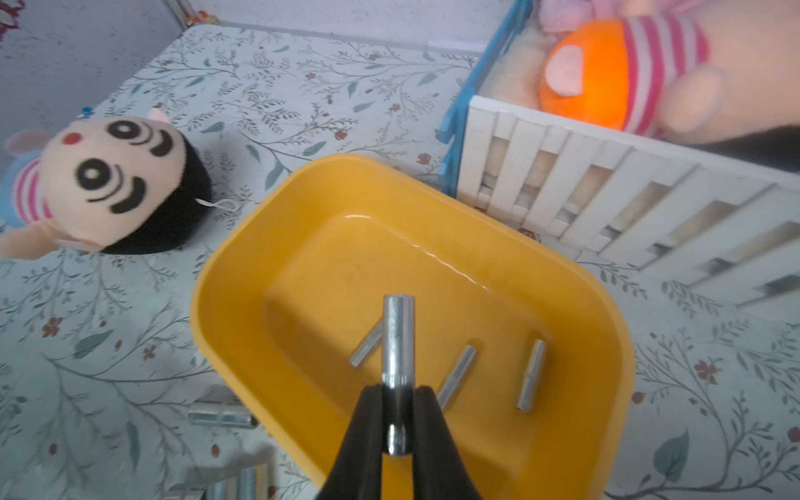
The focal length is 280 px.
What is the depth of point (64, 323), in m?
0.26
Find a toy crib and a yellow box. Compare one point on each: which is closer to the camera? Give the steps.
Toy crib: at (712, 235), depth ≈ 17.1 cm
Yellow box: at (354, 235), depth ≈ 26.4 cm
Depths: 17.1 < 26.4
Answer: toy crib
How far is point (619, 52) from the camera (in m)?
0.17
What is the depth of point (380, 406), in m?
0.08
